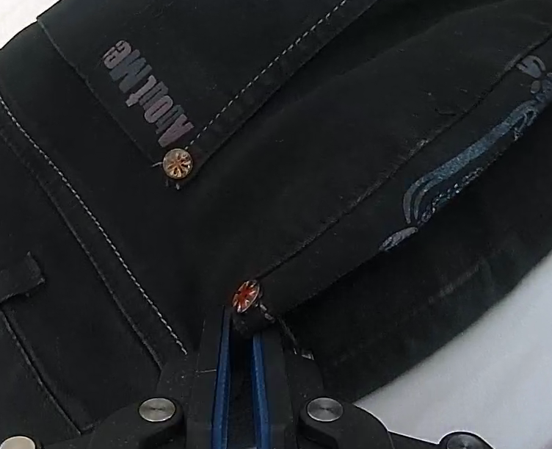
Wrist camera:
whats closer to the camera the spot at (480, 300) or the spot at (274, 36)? The spot at (480, 300).
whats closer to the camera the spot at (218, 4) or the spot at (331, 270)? The spot at (331, 270).
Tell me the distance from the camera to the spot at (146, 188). 0.152 m.
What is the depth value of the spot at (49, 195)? 0.156 m.
